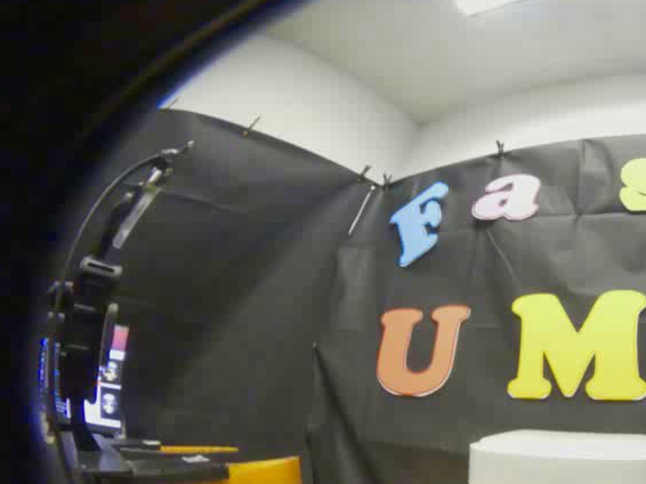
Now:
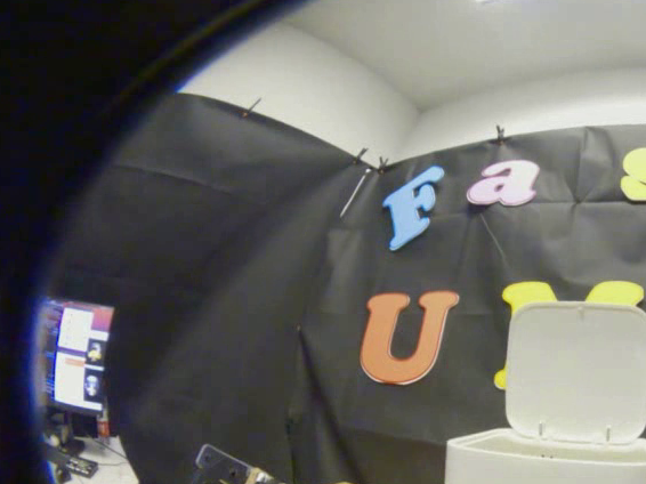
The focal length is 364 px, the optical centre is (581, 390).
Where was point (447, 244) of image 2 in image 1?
[456, 259]
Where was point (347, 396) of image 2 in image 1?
[365, 409]
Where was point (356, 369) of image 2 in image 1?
[373, 383]
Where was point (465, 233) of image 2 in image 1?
[472, 248]
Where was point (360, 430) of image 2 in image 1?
[379, 442]
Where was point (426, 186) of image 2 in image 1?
[431, 202]
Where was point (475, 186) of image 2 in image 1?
[479, 202]
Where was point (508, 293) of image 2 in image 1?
[517, 306]
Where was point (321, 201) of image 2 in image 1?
[328, 219]
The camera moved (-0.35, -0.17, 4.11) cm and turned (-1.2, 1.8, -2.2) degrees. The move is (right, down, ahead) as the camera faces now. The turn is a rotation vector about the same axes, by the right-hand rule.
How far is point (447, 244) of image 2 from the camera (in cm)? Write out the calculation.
Match in image 1: (456, 259)
Lens distortion: too large to triangulate
Estimated depth ≈ 95.8 cm
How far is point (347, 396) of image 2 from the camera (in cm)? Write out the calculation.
Match in image 1: (365, 409)
Lens distortion: too large to triangulate
Estimated depth ≈ 92.8 cm
